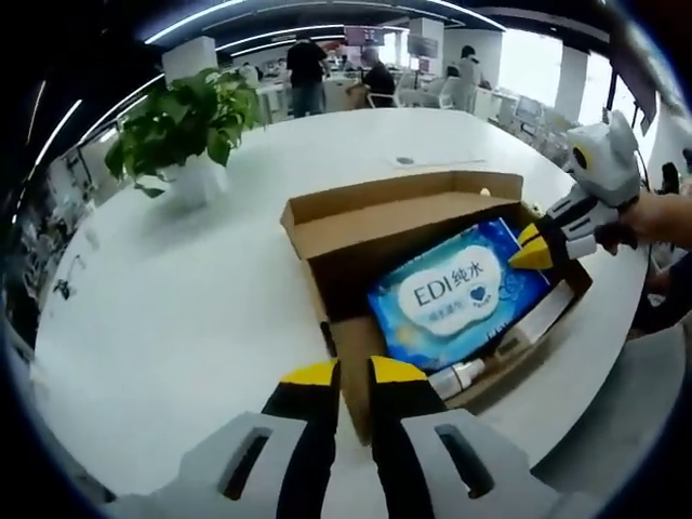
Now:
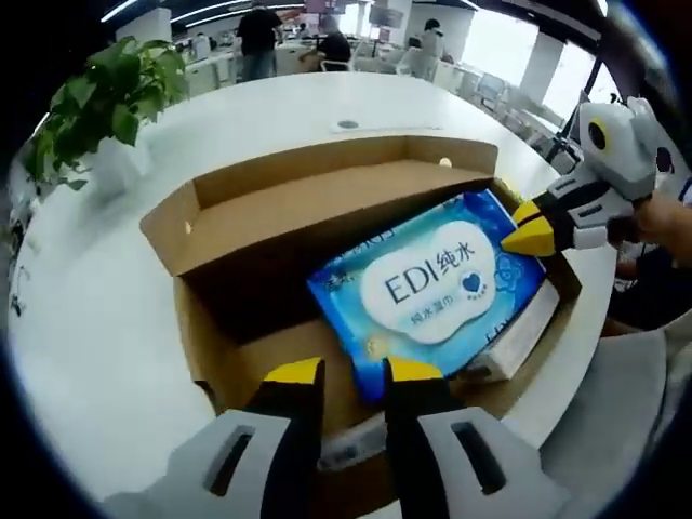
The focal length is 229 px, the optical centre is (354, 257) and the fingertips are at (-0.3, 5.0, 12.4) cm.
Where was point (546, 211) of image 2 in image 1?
[543, 231]
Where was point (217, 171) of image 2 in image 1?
[308, 195]
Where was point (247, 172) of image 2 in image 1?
[330, 198]
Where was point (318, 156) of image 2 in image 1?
[385, 188]
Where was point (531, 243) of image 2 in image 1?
[532, 259]
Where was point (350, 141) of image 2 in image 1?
[410, 176]
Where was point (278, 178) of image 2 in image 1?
[354, 205]
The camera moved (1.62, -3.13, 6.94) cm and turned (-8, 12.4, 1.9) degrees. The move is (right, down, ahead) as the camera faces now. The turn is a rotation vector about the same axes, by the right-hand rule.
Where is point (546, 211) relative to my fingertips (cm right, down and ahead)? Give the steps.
Match in image 1: (543, 231)
Lens distortion: too large to triangulate
Estimated depth: about 13.5 cm
Right of the camera: about 15.7 cm
Down from the camera: about -3.8 cm
Offset = (right, down, depth) - fingertips = (15.7, -3.8, 13.5) - (-0.3, 5.0, 12.4) = (16.0, -8.8, 1.1) cm
Would closing now pinch that exact spot? no
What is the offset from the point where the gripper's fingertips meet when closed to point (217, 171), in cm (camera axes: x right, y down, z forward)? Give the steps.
Match in image 1: (308, 195)
Lens distortion: too large to triangulate
Estimated depth: about 20.9 cm
Right of the camera: about -15.2 cm
Down from the camera: about -9.6 cm
Offset = (right, down, depth) - fingertips = (-15.2, -9.6, 20.9) - (-0.3, 5.0, 12.4) = (-14.9, -14.6, 8.5) cm
Would closing now pinch that exact spot? no
